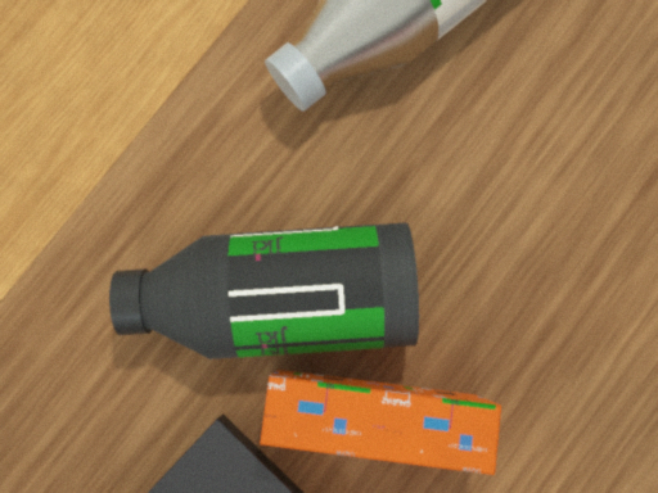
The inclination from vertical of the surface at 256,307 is 75°.
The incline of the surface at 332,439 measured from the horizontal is 0°.
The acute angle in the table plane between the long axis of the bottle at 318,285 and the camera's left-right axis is 4°.
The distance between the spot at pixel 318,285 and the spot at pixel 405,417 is 66 mm.
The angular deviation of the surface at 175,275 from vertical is 51°.
